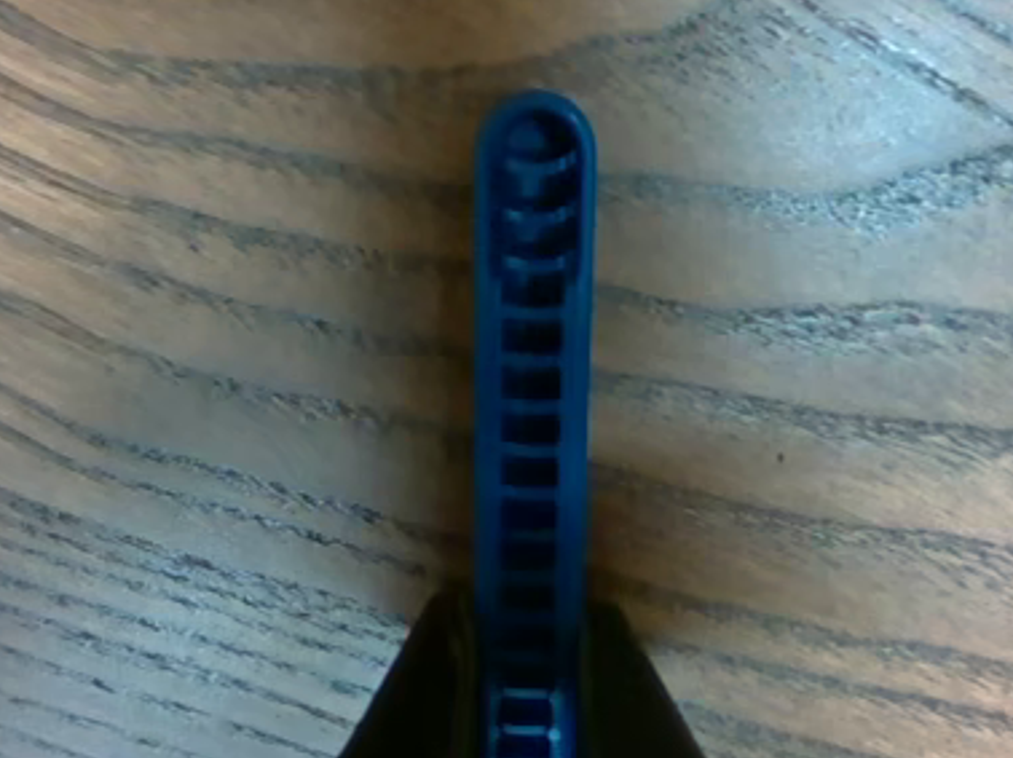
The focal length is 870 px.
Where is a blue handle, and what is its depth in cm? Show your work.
Position in the image: (537, 159)
Endpoints: (475, 447), (585, 450)
Span in the image = √((585 − 475)² + (450 − 447)²) = 110 px
Physical span ≈ 1.1 cm
Depth = focal length × physical span ÷ span in the image = 870 × 1.1 ÷ 110 = 8.7 cm
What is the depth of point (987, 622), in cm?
9.9
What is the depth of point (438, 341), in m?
0.092
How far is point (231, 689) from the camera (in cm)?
10.2
